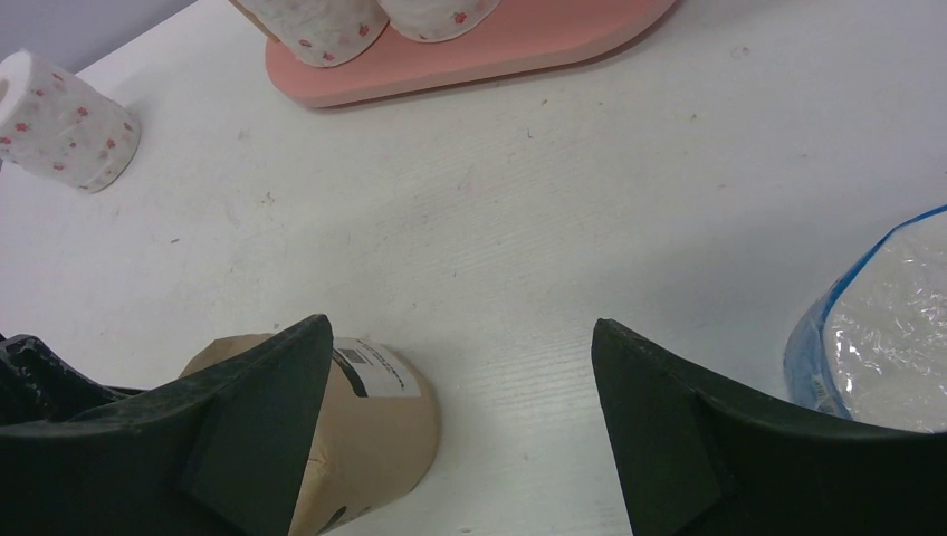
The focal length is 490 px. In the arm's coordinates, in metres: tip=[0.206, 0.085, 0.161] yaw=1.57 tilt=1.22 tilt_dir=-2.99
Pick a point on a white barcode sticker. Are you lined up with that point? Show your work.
White barcode sticker: at (380, 376)
Spot straight below the gripper: (571, 375)
Error right in the image ≈ -0.094 m
Error up in the image ≈ -0.003 m
Image right, in the arm's axes = (cos(yaw), sin(yaw)) = (cos(1.57), sin(1.57)) = (0.001, 1.000)
Image up, in the arm's axes = (-sin(yaw), cos(yaw)) = (-1.000, 0.001)
Move = error right × image right + error up × image up = -0.094 × (0.001, 1.000) + (-0.003) × (-1.000, 0.001) = (0.003, -0.094) m
New position = tip + move = (0.206, 0.085) + (0.003, -0.094) = (0.209, -0.009) m
Distance to move = √(0.003² + (-0.094)²) = 0.094 m
Lined up (within 0.02 m)? 0.094 ≥ 0.02, so no
